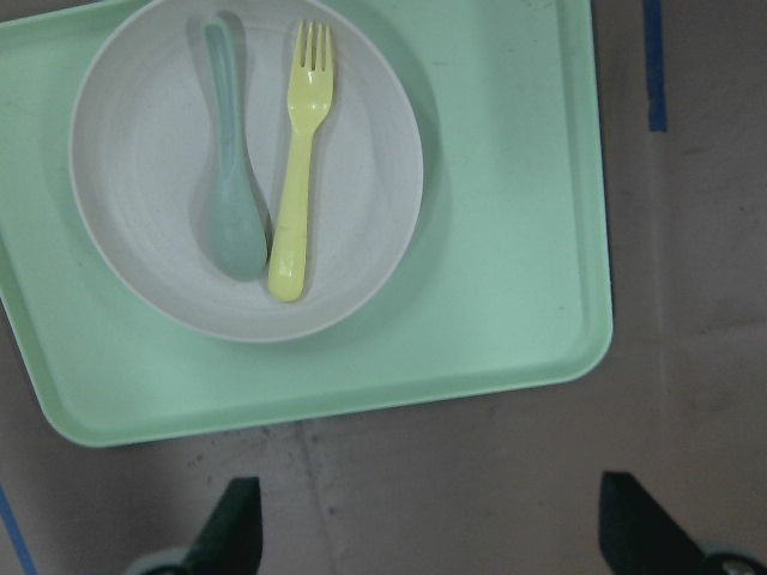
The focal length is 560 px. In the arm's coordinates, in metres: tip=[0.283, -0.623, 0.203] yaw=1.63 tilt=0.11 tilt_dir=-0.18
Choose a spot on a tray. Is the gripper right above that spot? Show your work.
Tray: pixel (494, 304)
Where the gripper would land: (415, 314)
Offset right in the image ≈ 0.049 m
Offset up in the image ≈ 0.006 m
Image right, in the arm's axes = (cos(yaw), sin(yaw)) = (cos(1.63), sin(1.63)) = (-0.059, 0.998)
Image up, in the arm's axes = (-sin(yaw), cos(yaw)) = (-0.998, -0.059)
Move = offset right × image right + offset up × image up = 0.049 × (-0.059, 0.998) + 0.006 × (-0.998, -0.059) = (-0.009, 0.049) m
Goal = tip + move = (0.283, -0.623) + (-0.009, 0.049) = (0.274, -0.574) m
Distance to move = √((-0.009)² + 0.049²) = 0.050 m
Lined up (within 0.02 m)? 0.050 ≥ 0.02, so no
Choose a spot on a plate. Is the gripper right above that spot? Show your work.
Plate: pixel (142, 125)
Where the gripper would land: (415, 314)
Offset right in the image ≈ -0.155 m
Offset up in the image ≈ 0.118 m
Image right, in the arm's axes = (cos(yaw), sin(yaw)) = (cos(1.63), sin(1.63)) = (-0.059, 0.998)
Image up, in the arm's axes = (-sin(yaw), cos(yaw)) = (-0.998, -0.059)
Move = offset right × image right + offset up × image up = -0.155 × (-0.059, 0.998) + 0.118 × (-0.998, -0.059) = (-0.109, -0.162) m
Goal = tip + move = (0.283, -0.623) + (-0.109, -0.162) = (0.174, -0.785) m
Distance to move = √((-0.109)² + (-0.162)²) = 0.195 m
Lined up (within 0.02 m)? 0.195 ≥ 0.02, so no
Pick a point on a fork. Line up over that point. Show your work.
Fork: pixel (309, 86)
Where the gripper would land: (415, 314)
Offset right in the image ≈ -0.057 m
Offset up in the image ≈ 0.137 m
Image right, in the arm's axes = (cos(yaw), sin(yaw)) = (cos(1.63), sin(1.63)) = (-0.059, 0.998)
Image up, in the arm's axes = (-sin(yaw), cos(yaw)) = (-0.998, -0.059)
Move = offset right × image right + offset up × image up = -0.057 × (-0.059, 0.998) + 0.137 × (-0.998, -0.059) = (-0.133, -0.065) m
Goal = tip + move = (0.283, -0.623) + (-0.133, -0.065) = (0.150, -0.688) m
Distance to move = √((-0.133)² + (-0.065)²) = 0.148 m
Lined up before the move (within 0.02 m)? 0.148 ≥ 0.02, so no
